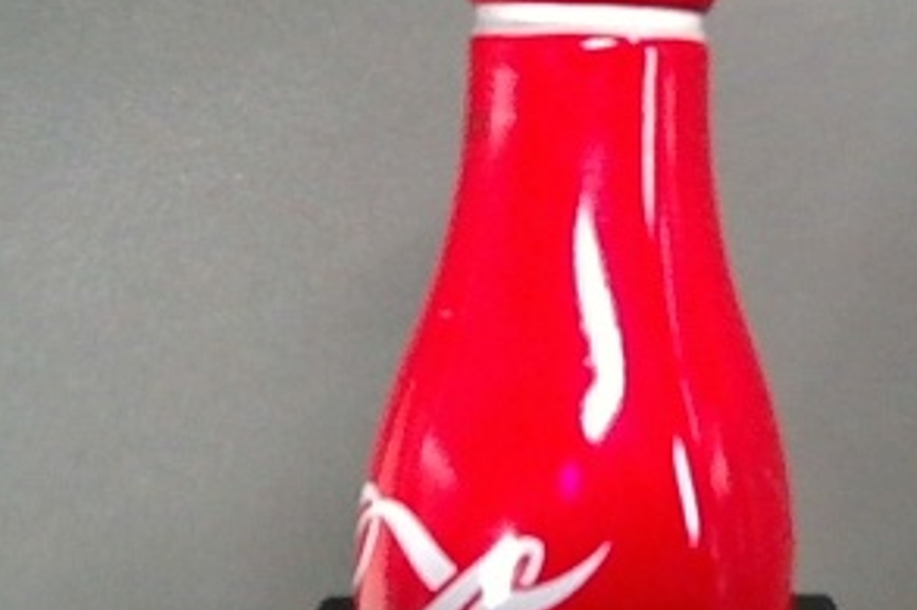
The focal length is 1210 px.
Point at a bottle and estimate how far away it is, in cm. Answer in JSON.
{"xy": [571, 586], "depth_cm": 11.4}
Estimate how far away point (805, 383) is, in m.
0.293
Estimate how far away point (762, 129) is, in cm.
28.7
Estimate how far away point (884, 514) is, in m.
0.296
